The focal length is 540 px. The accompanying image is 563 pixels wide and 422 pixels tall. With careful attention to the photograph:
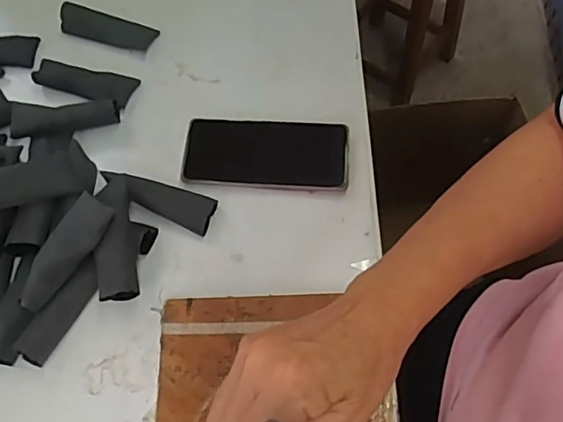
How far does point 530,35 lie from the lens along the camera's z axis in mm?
1704

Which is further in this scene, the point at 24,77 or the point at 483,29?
the point at 483,29

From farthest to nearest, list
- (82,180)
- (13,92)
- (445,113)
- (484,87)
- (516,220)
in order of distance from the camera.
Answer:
1. (484,87)
2. (445,113)
3. (13,92)
4. (82,180)
5. (516,220)

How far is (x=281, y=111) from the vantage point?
1.855 ft

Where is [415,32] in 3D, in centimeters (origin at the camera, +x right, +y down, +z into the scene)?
(36.9, -49.3, 149.4)

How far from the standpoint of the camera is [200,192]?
524 mm

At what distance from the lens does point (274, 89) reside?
58.3 cm

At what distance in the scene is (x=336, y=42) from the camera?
625mm

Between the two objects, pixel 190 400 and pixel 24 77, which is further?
pixel 24 77

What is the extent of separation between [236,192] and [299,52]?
0.197 metres

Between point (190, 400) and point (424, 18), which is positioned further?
point (424, 18)

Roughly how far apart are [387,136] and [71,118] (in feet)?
2.120

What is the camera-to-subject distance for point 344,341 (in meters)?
0.264

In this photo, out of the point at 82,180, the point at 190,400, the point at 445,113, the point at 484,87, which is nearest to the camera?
the point at 190,400

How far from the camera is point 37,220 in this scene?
46.6 centimetres

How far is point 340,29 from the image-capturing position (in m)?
0.630

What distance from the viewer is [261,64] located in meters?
0.606

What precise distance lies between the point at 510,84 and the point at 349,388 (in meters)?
1.580

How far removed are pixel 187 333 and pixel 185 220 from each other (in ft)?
0.351

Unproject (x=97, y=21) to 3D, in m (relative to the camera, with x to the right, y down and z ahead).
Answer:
(-0.211, -0.218, 0.625)

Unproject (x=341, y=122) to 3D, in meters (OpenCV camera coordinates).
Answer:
(0.062, -0.091, 0.560)

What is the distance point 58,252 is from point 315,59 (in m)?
0.348

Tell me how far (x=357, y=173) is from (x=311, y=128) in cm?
6.6
